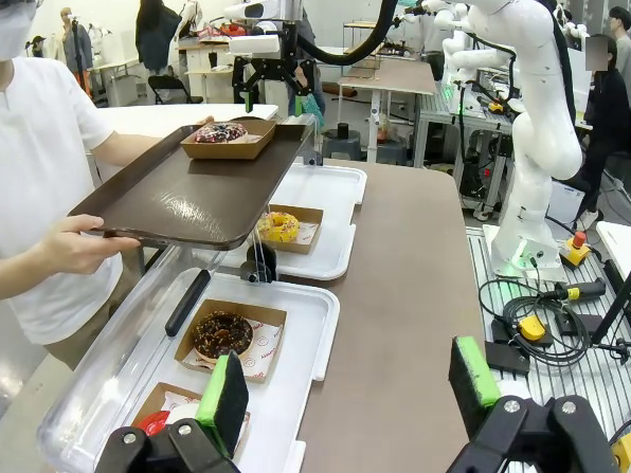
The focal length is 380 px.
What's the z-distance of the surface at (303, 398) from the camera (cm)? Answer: Approx. 48.5 centimetres
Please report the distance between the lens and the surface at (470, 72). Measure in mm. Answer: Approx. 2196 millimetres
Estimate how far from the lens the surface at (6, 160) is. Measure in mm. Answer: Approx. 451 millimetres
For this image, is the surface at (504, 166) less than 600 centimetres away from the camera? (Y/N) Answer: Y
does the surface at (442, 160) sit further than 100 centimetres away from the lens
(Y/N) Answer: Y
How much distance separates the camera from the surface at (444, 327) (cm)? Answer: Approx. 61.2 centimetres
